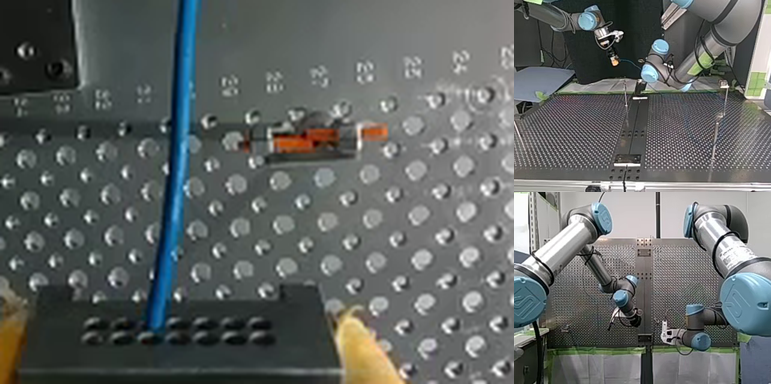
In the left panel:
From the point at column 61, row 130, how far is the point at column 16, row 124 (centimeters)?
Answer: 2.2 cm
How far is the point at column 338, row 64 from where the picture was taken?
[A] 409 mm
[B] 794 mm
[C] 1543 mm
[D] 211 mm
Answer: A
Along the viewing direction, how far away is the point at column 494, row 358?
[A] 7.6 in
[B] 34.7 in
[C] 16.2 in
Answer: C
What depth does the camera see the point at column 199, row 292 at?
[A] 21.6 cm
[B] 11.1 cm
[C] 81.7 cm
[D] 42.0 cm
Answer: D
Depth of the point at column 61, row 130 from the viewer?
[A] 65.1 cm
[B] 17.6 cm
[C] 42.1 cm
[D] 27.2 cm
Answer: C
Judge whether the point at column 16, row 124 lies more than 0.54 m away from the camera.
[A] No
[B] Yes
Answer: A
